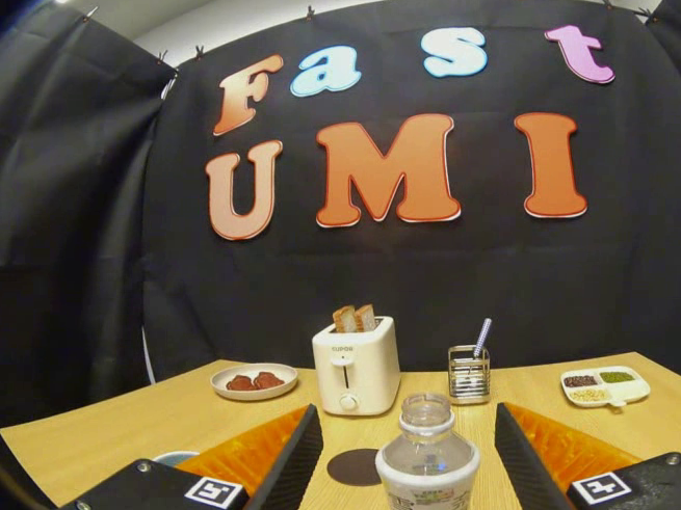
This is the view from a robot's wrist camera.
Tell me the distance from the viewpoint to the white toaster @ column 356, row 366. -> 0.498 metres
Estimate the distance between the camera and the divided white dish @ column 605, row 386. -> 0.372 metres
For this image, determine the depth of the small plate @ column 254, row 381. -> 0.641 metres
How far off is the dark round coaster @ column 355, row 466 from the metal holder @ column 469, row 374? -> 0.258 metres
Looking at this photo, is the dark round coaster @ column 355, row 466 farther from the camera than the metal holder @ column 469, row 374? -> no
How far off is the spot at pixel column 401, row 245 from whoever took this picture? -> 0.735 metres
The spot at pixel column 592, row 44 is how far from the camera? -> 0.582 metres
What's the distance to the spot at pixel column 451, row 24 from the camera position? -> 0.741 metres
